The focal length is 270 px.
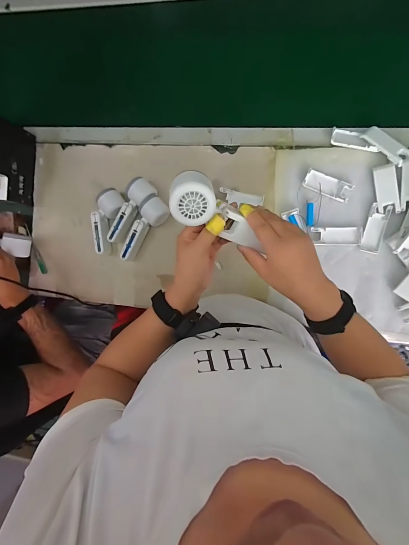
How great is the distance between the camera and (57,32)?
2.546ft

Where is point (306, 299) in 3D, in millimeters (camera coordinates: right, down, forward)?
(129, 34, 342)

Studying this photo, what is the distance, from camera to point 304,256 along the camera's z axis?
1.133 ft

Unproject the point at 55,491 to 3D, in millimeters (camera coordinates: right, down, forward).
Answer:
(-111, 163, 202)

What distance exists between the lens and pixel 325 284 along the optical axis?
352 mm

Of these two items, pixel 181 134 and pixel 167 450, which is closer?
pixel 167 450

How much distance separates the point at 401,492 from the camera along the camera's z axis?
199 mm

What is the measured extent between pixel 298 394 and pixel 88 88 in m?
1.059

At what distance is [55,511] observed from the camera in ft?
0.624

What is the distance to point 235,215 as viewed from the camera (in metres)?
0.358

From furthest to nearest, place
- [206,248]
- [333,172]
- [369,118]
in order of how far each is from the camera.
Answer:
[369,118], [333,172], [206,248]

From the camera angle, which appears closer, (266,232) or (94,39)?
(266,232)

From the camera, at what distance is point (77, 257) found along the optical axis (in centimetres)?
69.7

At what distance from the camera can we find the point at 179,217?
344 mm

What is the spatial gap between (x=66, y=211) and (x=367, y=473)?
74.1 cm

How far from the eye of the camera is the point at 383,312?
581 mm

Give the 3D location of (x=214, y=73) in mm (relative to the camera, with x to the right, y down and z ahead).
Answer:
(31, -596, 811)

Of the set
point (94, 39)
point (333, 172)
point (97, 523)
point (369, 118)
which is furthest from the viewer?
point (94, 39)

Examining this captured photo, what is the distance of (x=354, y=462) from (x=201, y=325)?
220 mm

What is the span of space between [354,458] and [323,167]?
552 mm

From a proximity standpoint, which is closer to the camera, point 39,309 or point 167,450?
point 167,450

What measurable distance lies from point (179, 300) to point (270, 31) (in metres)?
0.800

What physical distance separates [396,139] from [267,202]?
11.64 inches
